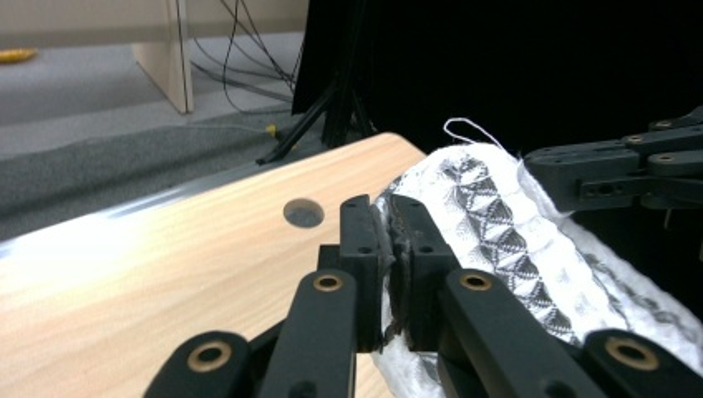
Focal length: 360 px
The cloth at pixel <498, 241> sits 4.8 inches from the camera.
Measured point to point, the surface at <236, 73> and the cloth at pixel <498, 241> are 78.2 inches apart.
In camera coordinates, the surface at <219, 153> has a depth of 55.6 inches.
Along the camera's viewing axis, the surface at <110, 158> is 49.5 inches out.
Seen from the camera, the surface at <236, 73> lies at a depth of 73.8 inches.
